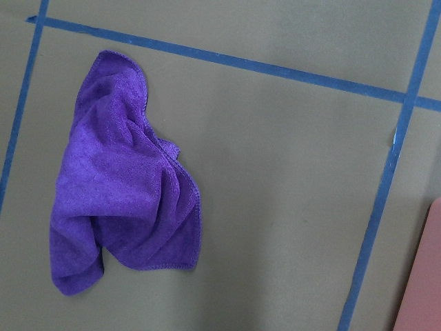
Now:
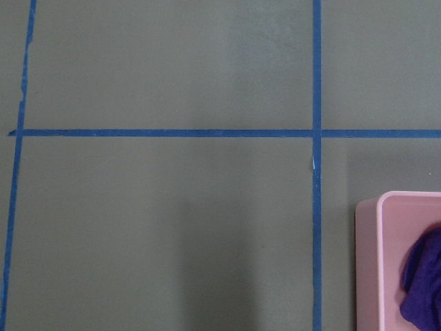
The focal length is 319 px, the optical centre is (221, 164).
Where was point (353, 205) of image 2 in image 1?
[430, 200]
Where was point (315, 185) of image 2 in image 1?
[389, 164]
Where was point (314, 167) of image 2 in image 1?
[394, 142]
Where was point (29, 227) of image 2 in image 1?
[37, 137]
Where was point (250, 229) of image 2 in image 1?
[294, 198]
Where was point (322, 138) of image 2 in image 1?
[415, 108]
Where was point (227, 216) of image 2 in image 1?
[270, 177]
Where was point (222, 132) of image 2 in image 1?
[289, 71]
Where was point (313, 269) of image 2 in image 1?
[358, 260]
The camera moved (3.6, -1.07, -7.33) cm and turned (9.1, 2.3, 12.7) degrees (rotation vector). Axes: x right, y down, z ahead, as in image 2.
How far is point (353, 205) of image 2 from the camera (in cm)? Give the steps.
Same point in image 1: (430, 200)
Lens distortion: small
With the camera's turn undone = (430, 200) rotated by (-9.1, -2.3, -12.7) degrees = (424, 205)
Disparity in x = 424 - 353 = 71 px
Pixels from centre = 424 - 221 = 203 px
Depth = (focal length · move right - pixels from centre · move ahead) / disparity = (319 · 3.6 - 203 · (-7.33)) / 71 = (1148.4 - (-1487.99)) / 71 = 2636.39 / 71 = 37.1 cm
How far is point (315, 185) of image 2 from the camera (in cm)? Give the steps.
Same point in image 1: (389, 164)
Lens distortion: small
With the camera's turn undone = (389, 164) rotated by (-9.1, -2.3, -12.7) degrees = (375, 179)
Disparity in x = 375 - 315 = 60 px
Pixels from centre = 375 - 221 = 154 px
Depth = (focal length · move right - pixels from centre · move ahead) / disparity = (319 · 3.6 - 154 · (-7.33)) / 60 = (1148.4 - (-1128.82)) / 60 = 2277.22 / 60 = 38.0 cm
